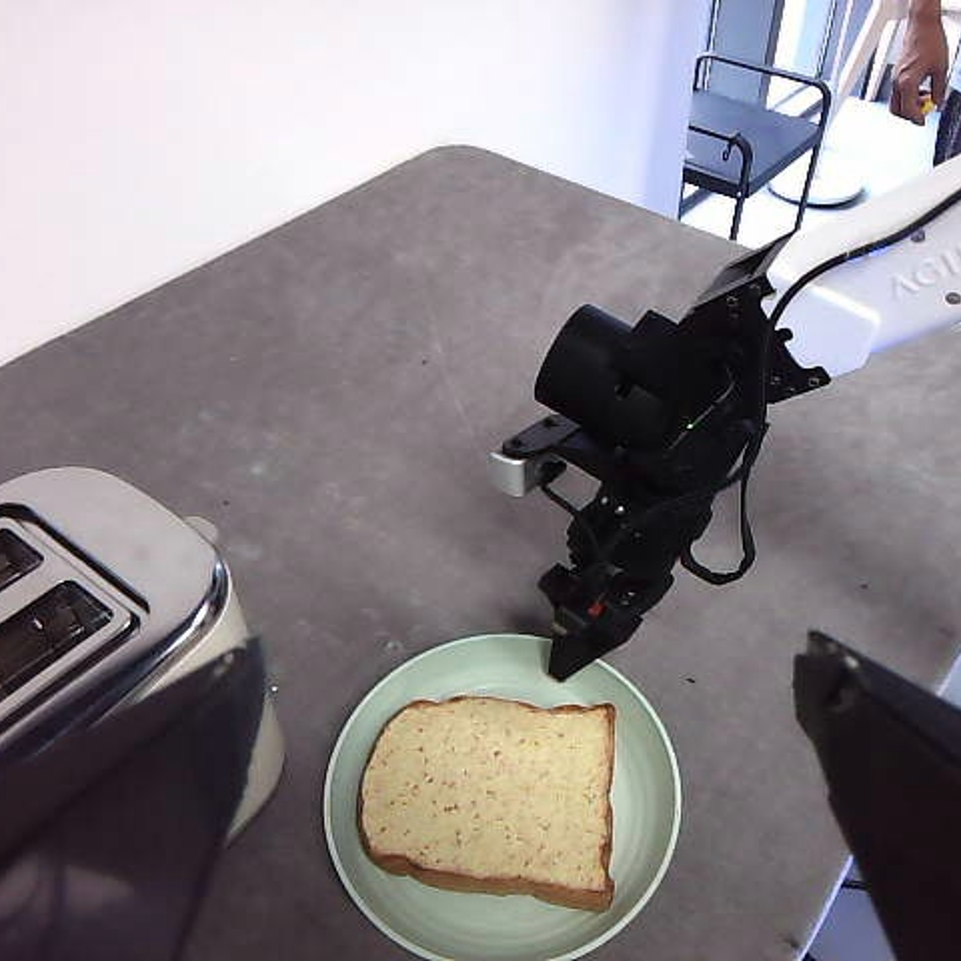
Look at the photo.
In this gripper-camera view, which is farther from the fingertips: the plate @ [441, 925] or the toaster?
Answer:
plate
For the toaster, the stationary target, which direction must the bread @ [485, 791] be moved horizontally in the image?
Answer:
left
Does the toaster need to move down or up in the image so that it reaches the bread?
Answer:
down
